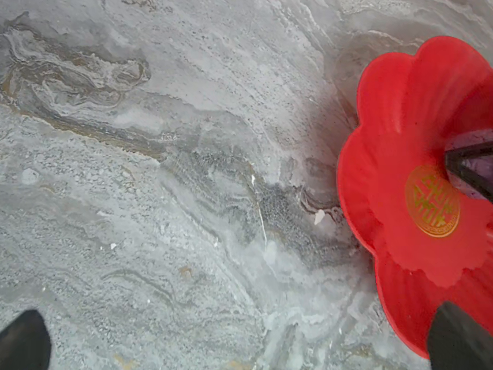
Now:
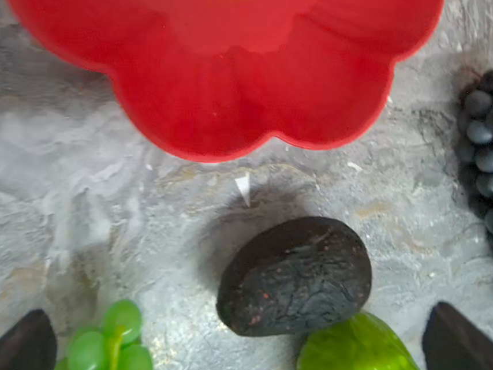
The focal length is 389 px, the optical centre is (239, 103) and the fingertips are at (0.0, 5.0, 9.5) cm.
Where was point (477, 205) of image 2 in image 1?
out of view
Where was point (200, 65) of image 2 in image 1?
[396, 272]
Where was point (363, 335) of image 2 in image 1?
out of view
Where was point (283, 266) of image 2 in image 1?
out of view
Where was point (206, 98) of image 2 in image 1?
[399, 299]
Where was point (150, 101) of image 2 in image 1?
[382, 282]
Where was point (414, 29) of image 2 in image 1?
out of view
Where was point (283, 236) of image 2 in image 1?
out of view
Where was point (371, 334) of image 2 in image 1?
out of view
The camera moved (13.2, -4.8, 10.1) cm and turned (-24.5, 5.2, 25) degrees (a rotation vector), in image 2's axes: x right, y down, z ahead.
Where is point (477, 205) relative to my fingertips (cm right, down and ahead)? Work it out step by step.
Match in image 1: out of view, so can't triangulate
Estimated depth ~ 29.2 cm
Right of the camera ~ 18.0 cm
Down from the camera ~ 7.2 cm
Offset = (right, down, depth) - fingertips = (18.0, 7.2, 29.2) - (0.0, 5.0, 9.5) = (18.0, 2.2, 19.7) cm
Between the fingers? no
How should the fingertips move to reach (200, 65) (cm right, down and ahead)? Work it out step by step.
Match in image 1: (396, 272)
Lens distortion: small
Without the rotation = (396, 272) rotated by (24.5, -5.2, -25) degrees = (367, 32)
Shift in x = 367 - 200 = 167 px
Pixels from centre = 367 - 239 = 128 px
Depth = (focal length * move right - pixels from centre * move ahead) / shift = (389 * 13.2 - 128 * 10.1) / 167 = (5134.8 - 1292.8) / 167 = 3842 / 167 = 23.0 cm
Right of the camera = (x - centre x) * depth / focal length = (200 - 239) * 23.0 / 389 = -2.3 cm
Down from the camera = (y - centre y) * depth / focal length = (65 - 103) * 23.0 / 389 = -2.2 cm
Offset = (right, down, depth) - fingertips = (-2.3, -2.2, 23.0) - (0.0, 5.0, 9.5) = (-2.3, -7.2, 13.5) cm
Between the fingers? no
